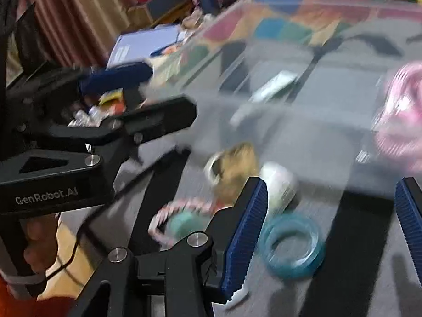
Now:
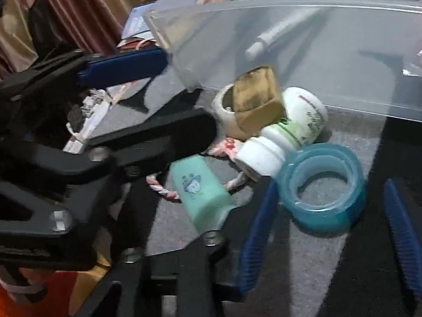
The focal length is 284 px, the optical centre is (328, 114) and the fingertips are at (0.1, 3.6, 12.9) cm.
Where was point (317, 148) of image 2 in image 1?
[287, 215]
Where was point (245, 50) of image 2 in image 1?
[228, 121]
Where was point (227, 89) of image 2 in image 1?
[214, 159]
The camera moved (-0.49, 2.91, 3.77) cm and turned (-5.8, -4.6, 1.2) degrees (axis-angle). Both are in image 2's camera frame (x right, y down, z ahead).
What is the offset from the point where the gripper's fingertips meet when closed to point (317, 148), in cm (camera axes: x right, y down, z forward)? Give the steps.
Match in image 1: (287, 215)
Lens distortion: too large to triangulate
Depth ≈ 13.2 cm
Right of the camera = (x - centre x) * depth / focal length = (317 - 328) * 13.2 / 284 = -0.5 cm
Down from the camera = (y - centre y) * depth / focal length = (148 - 114) * 13.2 / 284 = 1.6 cm
Offset = (right, down, depth) - fingertips = (-0.5, 1.6, 13.2) - (0.1, 3.6, 12.9) = (-0.6, -2.0, 0.3) cm
Between the fingers? no
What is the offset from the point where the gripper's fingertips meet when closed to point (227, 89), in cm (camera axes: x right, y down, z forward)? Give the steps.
Match in image 1: (214, 159)
Lens distortion: too large to triangulate
Depth ≈ 16.5 cm
Right of the camera ≈ -6.2 cm
Down from the camera ≈ -1.6 cm
Offset = (right, down, depth) - fingertips = (-6.2, -1.6, 16.5) - (0.1, 3.6, 12.9) = (-6.3, -5.2, 3.6) cm
Between the fingers? no
